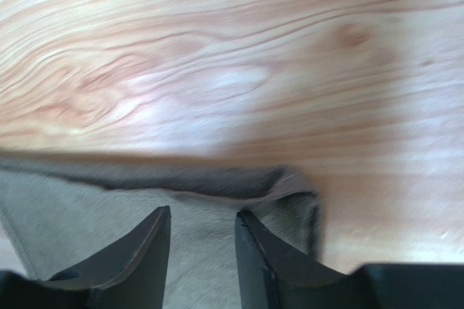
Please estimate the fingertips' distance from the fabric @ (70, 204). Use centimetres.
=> The fabric @ (70, 204) is 11.5 centimetres away.
